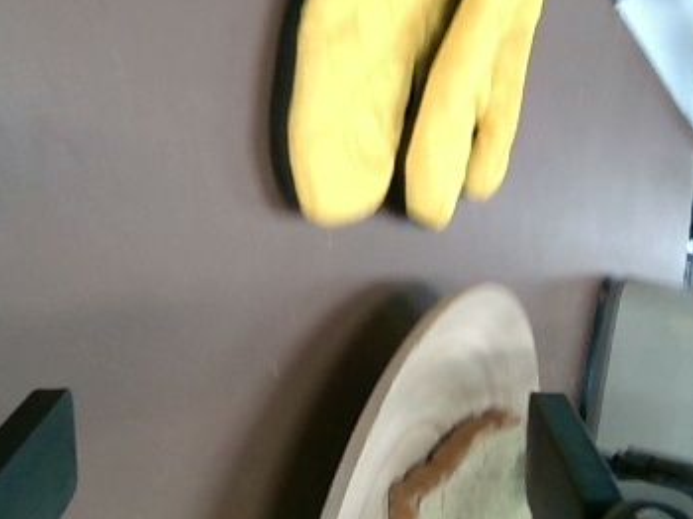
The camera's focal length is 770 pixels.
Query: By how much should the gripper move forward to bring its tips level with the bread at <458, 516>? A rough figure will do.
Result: 10in
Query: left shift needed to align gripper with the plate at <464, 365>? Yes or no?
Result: no
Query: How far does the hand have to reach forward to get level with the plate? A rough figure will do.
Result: 11in
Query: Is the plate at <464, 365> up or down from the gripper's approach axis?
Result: down
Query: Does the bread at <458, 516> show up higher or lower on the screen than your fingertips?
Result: lower
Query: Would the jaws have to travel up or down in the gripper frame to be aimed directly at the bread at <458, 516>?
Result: down
